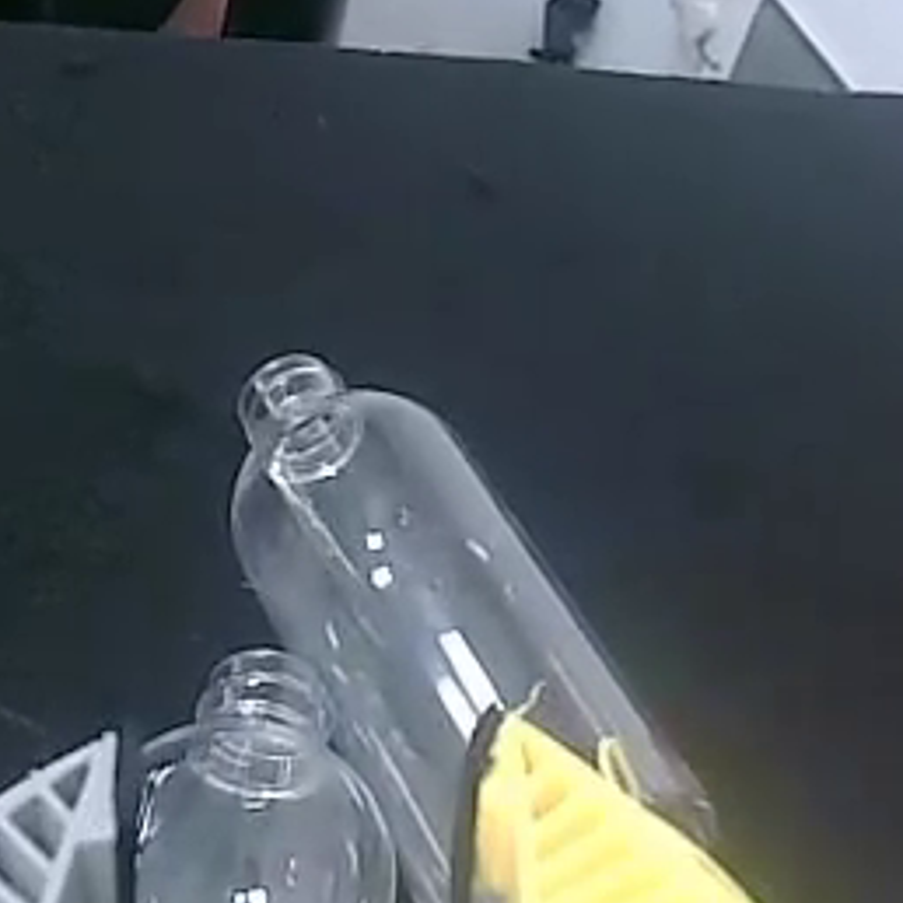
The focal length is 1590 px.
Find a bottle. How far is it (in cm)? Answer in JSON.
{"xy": [390, 572], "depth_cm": 23.6}
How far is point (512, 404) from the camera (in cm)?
33.0
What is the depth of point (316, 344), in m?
0.33
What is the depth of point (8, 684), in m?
0.25
